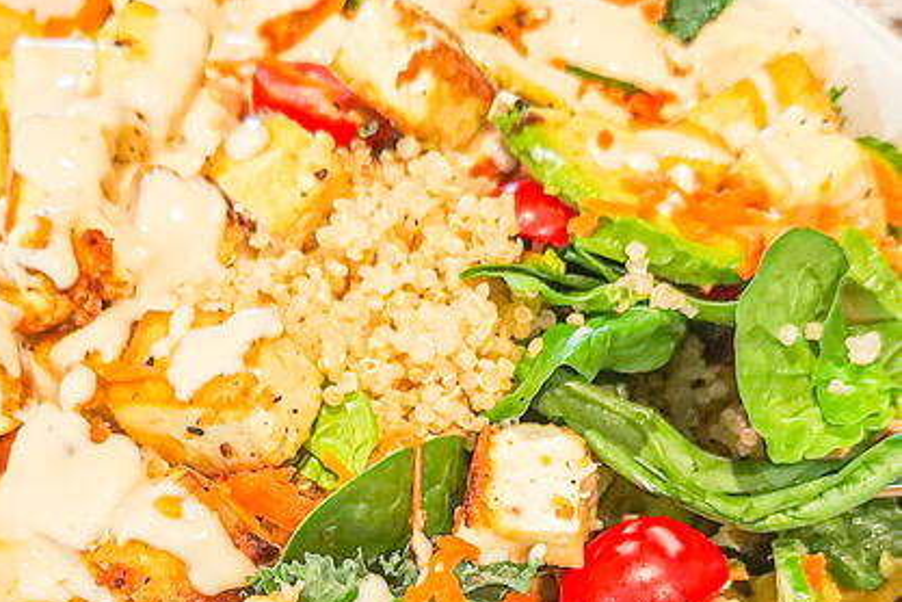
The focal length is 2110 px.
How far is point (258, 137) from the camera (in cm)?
36.2
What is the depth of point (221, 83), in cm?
38.7
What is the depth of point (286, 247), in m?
0.366
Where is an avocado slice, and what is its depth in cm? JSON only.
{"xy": [593, 180], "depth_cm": 35.5}
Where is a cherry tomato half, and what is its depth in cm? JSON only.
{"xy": [639, 581], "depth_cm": 32.6}
